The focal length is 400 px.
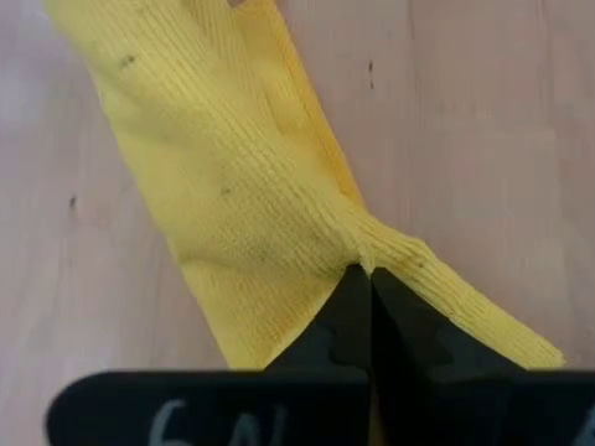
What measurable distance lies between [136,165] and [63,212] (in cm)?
4.7

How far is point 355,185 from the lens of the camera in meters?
0.138

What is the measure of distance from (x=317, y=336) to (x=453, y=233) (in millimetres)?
75

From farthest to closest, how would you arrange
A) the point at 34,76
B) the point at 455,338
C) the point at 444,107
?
1. the point at 34,76
2. the point at 444,107
3. the point at 455,338

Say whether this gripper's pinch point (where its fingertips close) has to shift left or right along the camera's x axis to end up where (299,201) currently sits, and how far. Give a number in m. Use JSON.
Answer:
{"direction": "left", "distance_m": 0.021}

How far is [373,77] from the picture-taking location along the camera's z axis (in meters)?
0.145

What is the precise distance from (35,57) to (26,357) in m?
0.138

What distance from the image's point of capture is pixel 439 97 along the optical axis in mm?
135

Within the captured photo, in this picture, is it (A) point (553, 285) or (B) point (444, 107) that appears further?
(B) point (444, 107)

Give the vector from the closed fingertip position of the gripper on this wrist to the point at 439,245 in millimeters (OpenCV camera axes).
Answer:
(25, -11, 19)

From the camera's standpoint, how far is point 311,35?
15.7 cm

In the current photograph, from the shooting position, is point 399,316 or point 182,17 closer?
point 399,316

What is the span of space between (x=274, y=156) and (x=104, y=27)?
0.246 feet

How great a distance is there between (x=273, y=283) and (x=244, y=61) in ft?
0.269

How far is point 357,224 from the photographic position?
115 mm

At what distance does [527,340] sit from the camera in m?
0.104

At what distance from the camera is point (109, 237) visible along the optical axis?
0.169 metres

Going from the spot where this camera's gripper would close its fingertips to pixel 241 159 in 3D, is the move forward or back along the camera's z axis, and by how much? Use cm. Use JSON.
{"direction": "forward", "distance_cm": 2.2}

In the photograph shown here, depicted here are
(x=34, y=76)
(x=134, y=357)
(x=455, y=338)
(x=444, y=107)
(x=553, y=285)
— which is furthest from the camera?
(x=34, y=76)

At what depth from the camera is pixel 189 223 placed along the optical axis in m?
0.142

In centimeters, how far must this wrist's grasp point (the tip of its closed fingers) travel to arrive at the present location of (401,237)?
1.8

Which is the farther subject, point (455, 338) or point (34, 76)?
point (34, 76)

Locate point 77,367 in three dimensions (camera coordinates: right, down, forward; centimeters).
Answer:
(-8.4, 5.5, 16.2)

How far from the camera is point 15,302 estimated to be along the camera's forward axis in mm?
178

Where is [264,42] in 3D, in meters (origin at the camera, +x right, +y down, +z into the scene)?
(-0.012, -0.069, 0.156)

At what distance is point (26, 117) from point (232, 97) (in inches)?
4.69

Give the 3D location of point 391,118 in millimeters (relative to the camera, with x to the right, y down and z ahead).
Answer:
(33, -37, 140)
